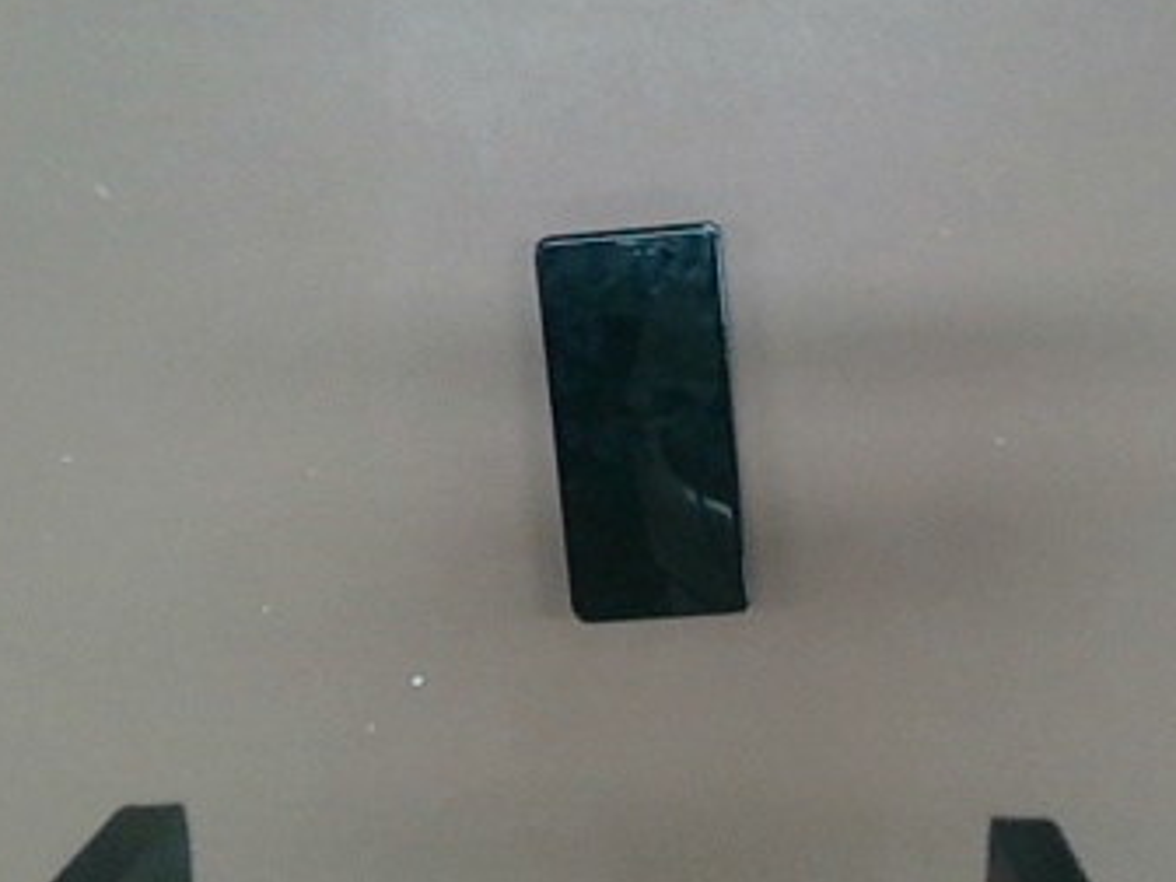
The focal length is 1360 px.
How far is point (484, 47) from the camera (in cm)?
51.6
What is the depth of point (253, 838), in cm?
57.7
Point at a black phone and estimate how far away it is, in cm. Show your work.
Pixel: (631, 295)
Edge pixels: (626, 233), (658, 616)
Size in the image = sqrt((658 - 626)**2 + (616 - 233)**2) = 384 px
Actual size ~ 15.5 cm
Distance = focal length * actual size / size in the image = 1360 * 15.5 / 384 = 54.9 cm
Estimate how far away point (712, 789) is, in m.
0.571
